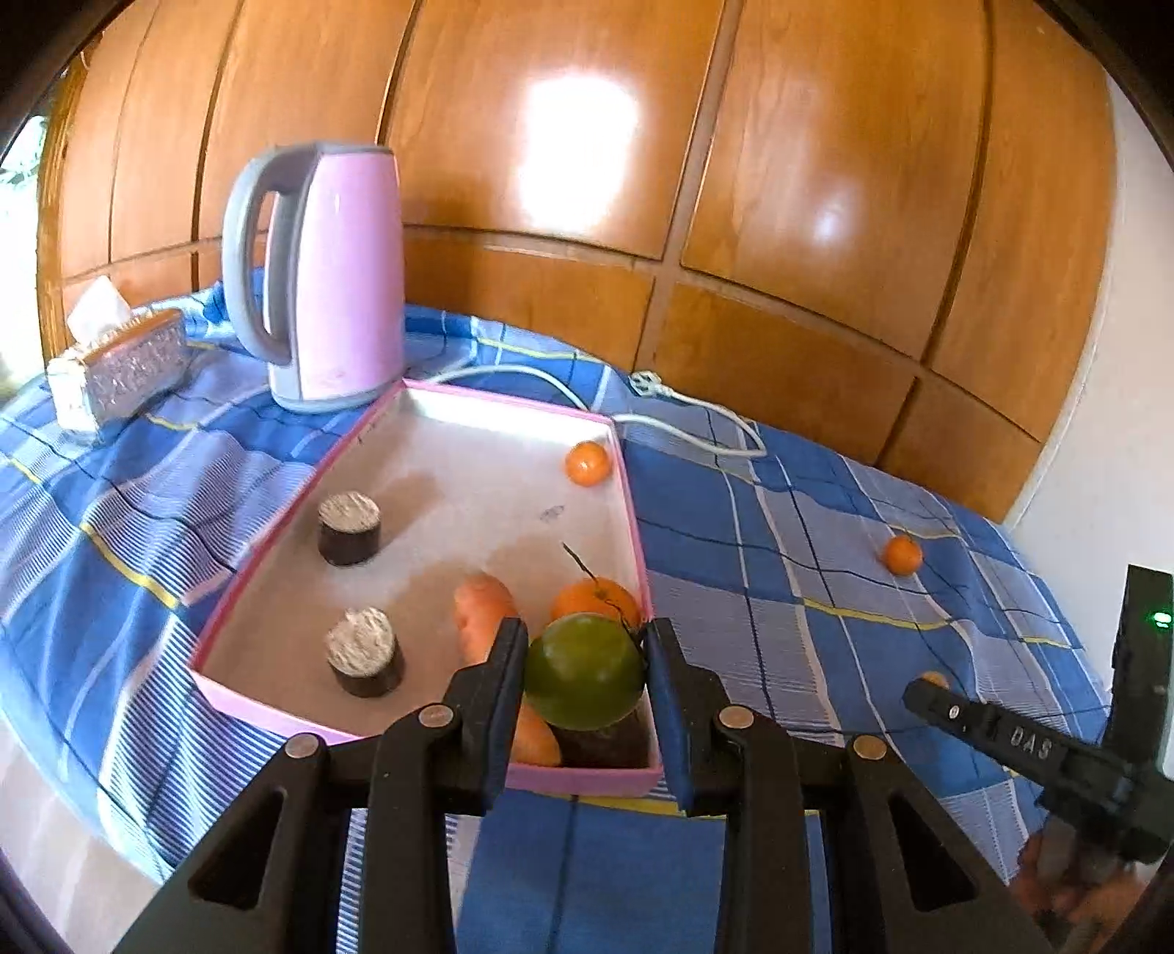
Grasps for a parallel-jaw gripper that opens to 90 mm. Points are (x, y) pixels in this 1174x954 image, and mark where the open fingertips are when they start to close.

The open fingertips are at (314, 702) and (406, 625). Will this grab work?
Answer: Yes

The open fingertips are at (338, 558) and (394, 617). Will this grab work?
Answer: No

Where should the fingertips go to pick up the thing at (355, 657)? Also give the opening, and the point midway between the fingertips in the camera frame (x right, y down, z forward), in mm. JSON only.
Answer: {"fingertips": [[310, 676], [425, 654]], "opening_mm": 54, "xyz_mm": [-91, 66, 169]}

